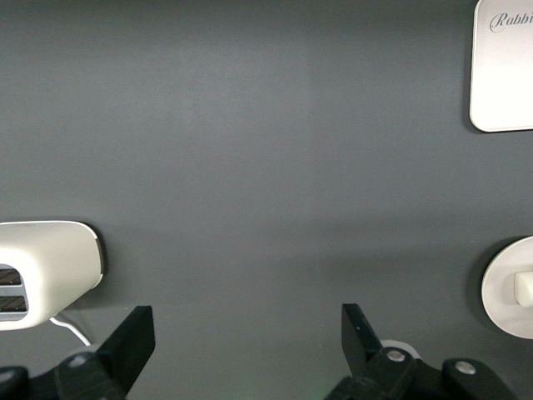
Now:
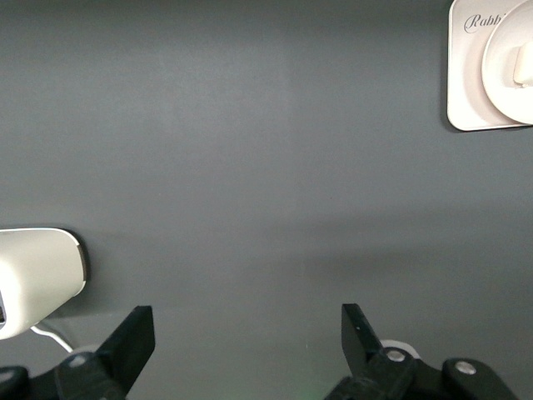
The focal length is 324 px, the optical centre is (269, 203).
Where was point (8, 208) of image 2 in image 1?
[30, 201]
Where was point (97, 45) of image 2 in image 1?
[119, 41]
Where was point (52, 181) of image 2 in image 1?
[73, 175]
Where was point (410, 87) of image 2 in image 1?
[431, 87]
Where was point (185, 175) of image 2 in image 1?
[203, 171]
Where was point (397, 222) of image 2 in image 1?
[415, 224]
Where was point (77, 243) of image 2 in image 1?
[95, 237]
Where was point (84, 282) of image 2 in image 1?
[101, 275]
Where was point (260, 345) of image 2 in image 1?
[273, 343]
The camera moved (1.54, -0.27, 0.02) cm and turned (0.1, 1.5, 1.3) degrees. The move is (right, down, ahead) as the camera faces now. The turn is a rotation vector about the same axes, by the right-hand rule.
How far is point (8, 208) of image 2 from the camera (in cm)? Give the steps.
Same point in image 1: (30, 201)
Lens distortion: small
With the camera's turn undone = (30, 201) rotated by (-0.1, -1.5, -1.3) degrees = (17, 207)
Disparity in x = 17 - 8 = 9 px, too small to triangulate
Depth: about 58.4 cm
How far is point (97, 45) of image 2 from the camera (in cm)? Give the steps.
Same point in image 1: (119, 41)
Lens distortion: small
With the camera's turn undone = (119, 41) rotated by (-0.1, -1.5, -1.3) degrees = (105, 43)
Disparity in x = 105 - 97 = 8 px, too small to triangulate
Depth: about 53.3 cm
